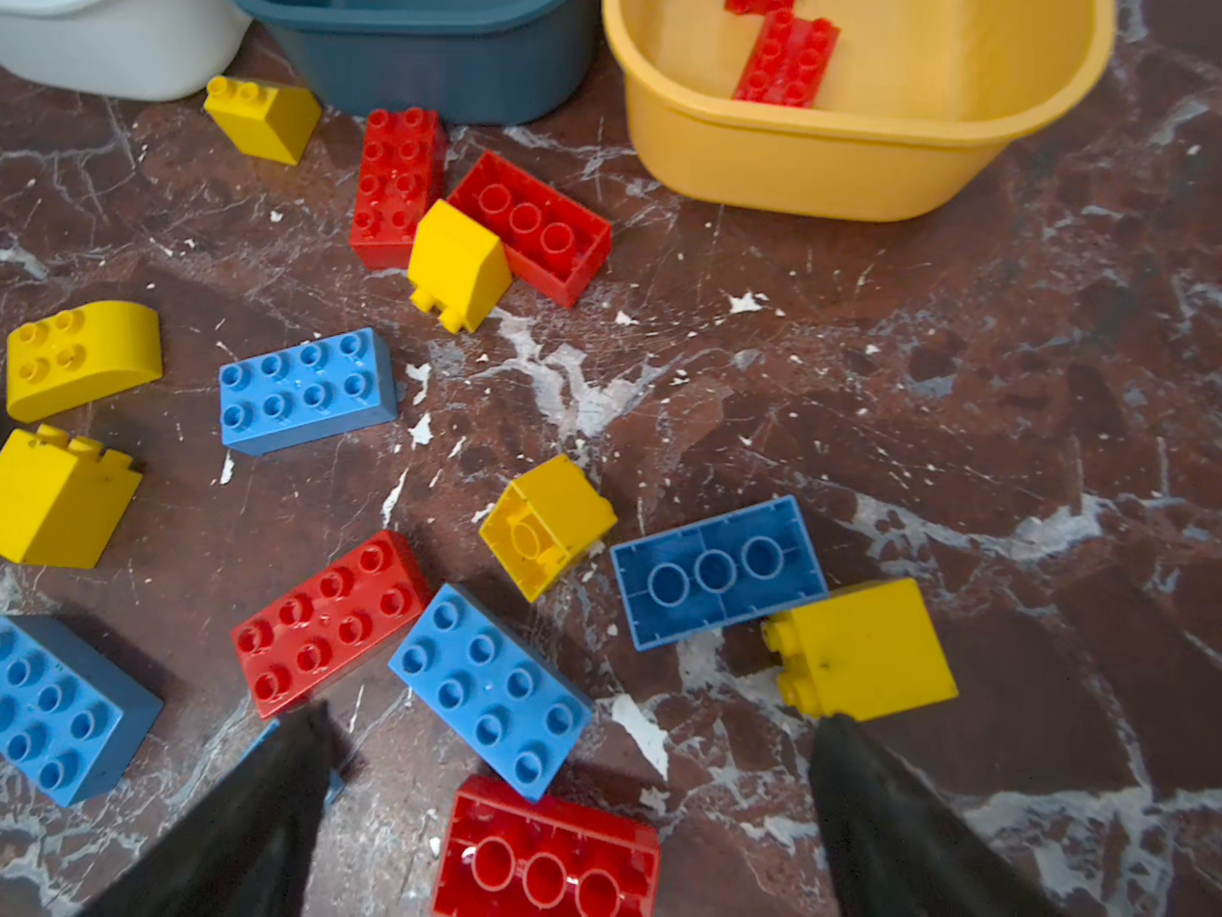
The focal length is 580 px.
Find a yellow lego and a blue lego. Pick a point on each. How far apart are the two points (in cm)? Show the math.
Yellow lego: at (46, 507), depth ≈ 20.9 cm
Blue lego: at (499, 695), depth ≈ 19.0 cm
Offset across the image ≈ 17.6 cm
Depth offset = 20.9 - 19.0 = 1.9 cm
Distance = √(offset across the image² + depth offset²) = √(17.6² + 1.9²) = 17.7 cm
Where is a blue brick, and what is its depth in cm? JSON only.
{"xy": [57, 709], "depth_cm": 19.7}
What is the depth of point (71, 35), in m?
0.25
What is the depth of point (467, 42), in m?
0.22
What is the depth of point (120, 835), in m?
0.21
